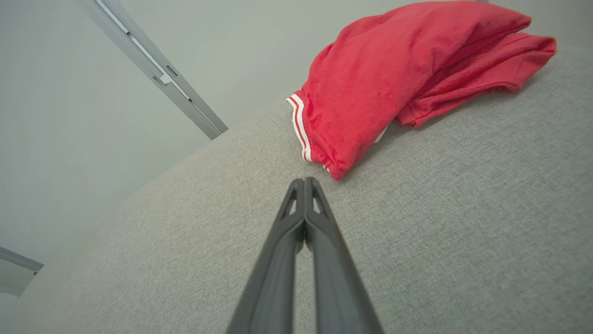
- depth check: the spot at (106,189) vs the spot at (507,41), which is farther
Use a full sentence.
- As for the spot at (106,189) and the spot at (507,41), the farther away is the spot at (106,189).
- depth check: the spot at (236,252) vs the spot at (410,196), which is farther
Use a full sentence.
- As for the spot at (236,252) and the spot at (410,196), the farther away is the spot at (236,252).
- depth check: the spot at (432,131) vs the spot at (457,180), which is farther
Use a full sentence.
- As for the spot at (432,131) and the spot at (457,180), the farther away is the spot at (432,131).
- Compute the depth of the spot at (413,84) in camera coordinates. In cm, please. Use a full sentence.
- Looking through the camera, the spot at (413,84) is about 19.7 centimetres away.
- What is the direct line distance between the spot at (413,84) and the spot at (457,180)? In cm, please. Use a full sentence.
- The direct distance between the spot at (413,84) and the spot at (457,180) works out to 8.8 centimetres.
